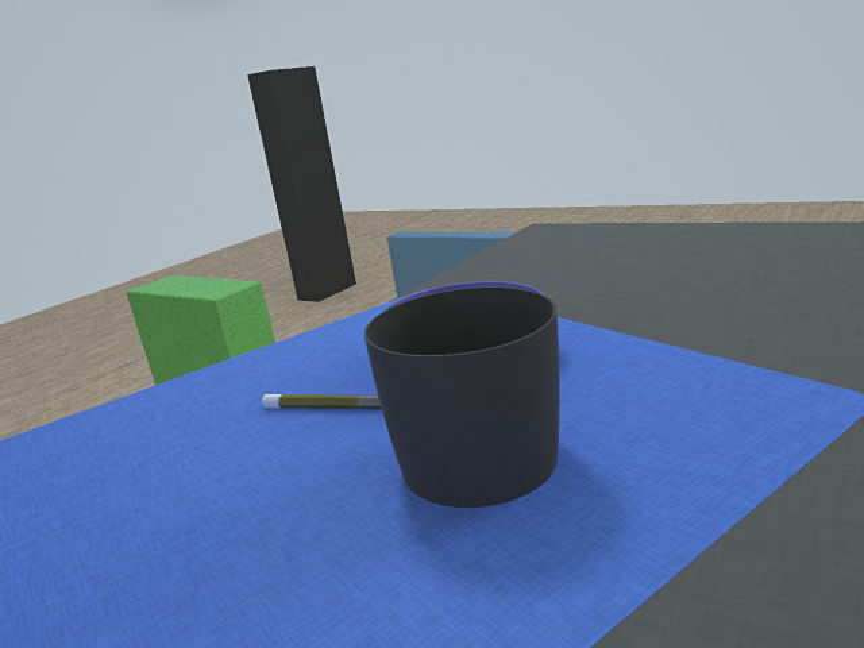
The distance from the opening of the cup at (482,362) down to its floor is 8cm.
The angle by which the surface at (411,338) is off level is 88 degrees.
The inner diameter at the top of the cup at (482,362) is 9cm.
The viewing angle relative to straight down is 70 degrees.
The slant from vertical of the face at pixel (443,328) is 2 degrees.
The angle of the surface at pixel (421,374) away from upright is 1 degree.
